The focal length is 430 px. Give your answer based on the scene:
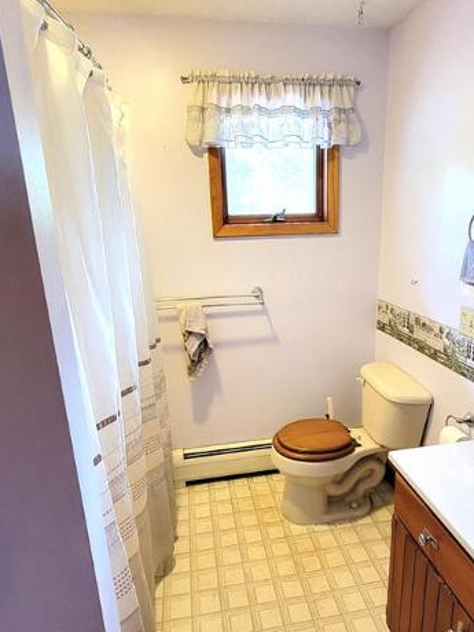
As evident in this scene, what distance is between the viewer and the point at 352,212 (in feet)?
7.73

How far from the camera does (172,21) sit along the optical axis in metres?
2.11

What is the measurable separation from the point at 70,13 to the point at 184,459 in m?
2.25

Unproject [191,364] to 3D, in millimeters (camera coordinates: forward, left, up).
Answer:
(2343, 231, -277)

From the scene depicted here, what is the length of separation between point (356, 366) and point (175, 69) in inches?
71.7

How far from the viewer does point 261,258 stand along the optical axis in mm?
2360

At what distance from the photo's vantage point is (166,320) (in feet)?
7.80

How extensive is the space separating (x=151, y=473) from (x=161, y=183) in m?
1.40

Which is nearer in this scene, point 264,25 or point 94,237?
point 94,237

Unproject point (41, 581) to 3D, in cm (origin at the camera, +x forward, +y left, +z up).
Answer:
(75, 33, -47)

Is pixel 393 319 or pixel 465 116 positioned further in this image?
pixel 393 319

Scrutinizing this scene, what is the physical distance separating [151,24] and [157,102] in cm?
32

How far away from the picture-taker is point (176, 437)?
2.51m

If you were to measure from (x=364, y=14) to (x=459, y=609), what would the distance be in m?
2.35

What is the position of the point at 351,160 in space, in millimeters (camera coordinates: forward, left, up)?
(2300, -623, 819)

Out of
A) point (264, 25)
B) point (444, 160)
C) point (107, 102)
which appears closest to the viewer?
point (107, 102)

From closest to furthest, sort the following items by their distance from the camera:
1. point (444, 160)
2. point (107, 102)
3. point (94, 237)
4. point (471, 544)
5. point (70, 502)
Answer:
point (70, 502) < point (471, 544) < point (94, 237) < point (107, 102) < point (444, 160)

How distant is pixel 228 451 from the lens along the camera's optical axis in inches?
98.8

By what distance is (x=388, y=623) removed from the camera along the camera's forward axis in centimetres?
138

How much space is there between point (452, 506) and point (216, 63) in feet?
7.00

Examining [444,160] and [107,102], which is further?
[444,160]

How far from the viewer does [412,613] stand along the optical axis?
119 centimetres

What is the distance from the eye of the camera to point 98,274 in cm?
115
